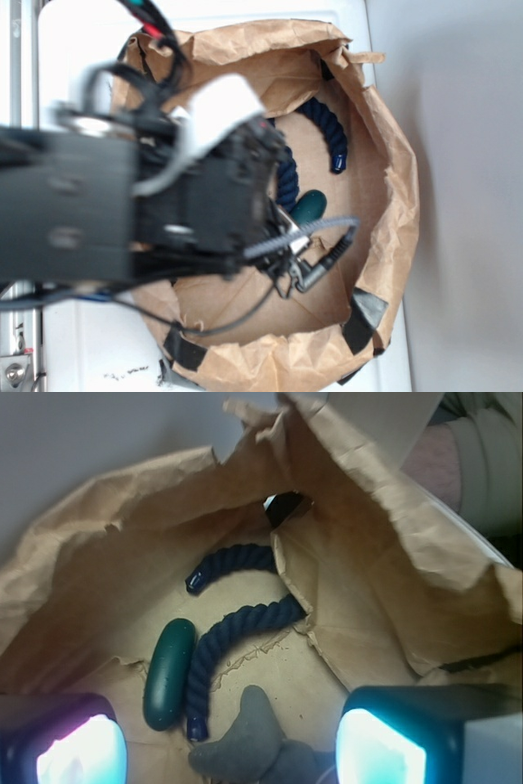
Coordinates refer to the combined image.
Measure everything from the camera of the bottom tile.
- The plastic pickle seen at (169, 674), length end to end?
- 0.071 m
- What's the z-distance of the elephant seen at (257, 748) from the camera?
- 0.156 m
- For a 0.035 m opening, is the plastic pickle seen at (169, 674) narrow enough? (Y/N)
- Y
